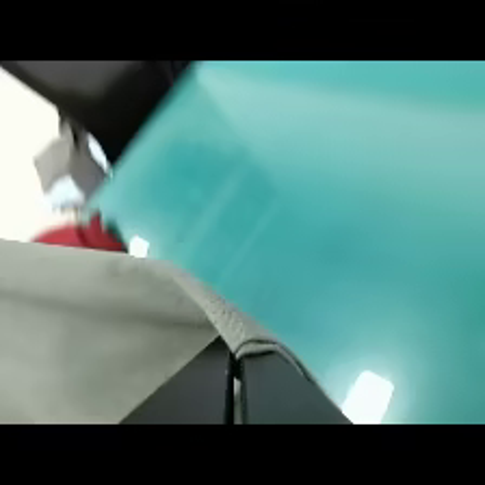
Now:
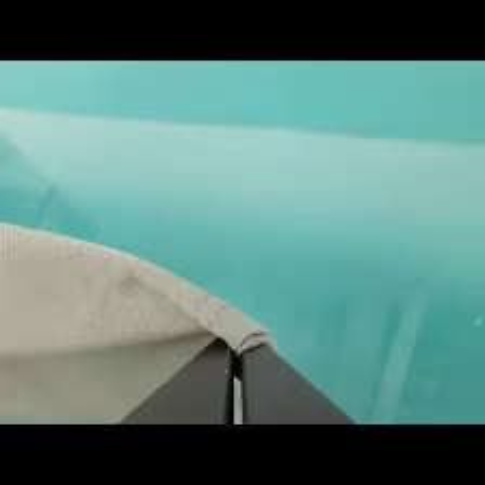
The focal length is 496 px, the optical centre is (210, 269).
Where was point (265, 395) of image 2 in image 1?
on the gripper
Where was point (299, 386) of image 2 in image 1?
on the gripper
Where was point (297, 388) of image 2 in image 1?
on the gripper
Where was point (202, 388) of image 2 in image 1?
on the gripper
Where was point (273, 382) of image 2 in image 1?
on the gripper
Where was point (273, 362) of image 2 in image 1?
on the gripper
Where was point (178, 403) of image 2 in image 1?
on the gripper
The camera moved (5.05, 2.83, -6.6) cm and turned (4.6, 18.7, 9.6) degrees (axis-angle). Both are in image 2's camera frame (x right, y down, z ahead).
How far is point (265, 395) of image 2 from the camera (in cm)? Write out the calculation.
Same point in image 1: it moves with the camera, so can't triangulate
Estimated depth ≈ 11.6 cm
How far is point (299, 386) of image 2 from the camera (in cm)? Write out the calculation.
Same point in image 1: it moves with the camera, so can't triangulate
Estimated depth ≈ 12.0 cm
